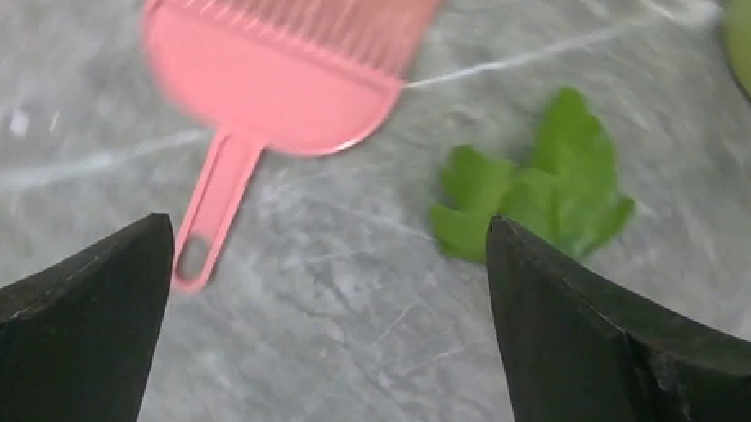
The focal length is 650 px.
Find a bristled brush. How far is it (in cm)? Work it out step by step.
Position in the image: (288, 8)
Edges: (144, 40), (365, 138)
Apparent size = √((365 − 144)² + (138 − 40)²) = 242 px
Actual size ≈ 11.1 cm
Distance from the camera = focal length × actual size / apparent size = 650 × 11.1 / 242 = 29.8 cm
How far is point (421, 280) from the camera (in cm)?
32.7
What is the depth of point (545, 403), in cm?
10.2
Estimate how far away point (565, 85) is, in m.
0.317
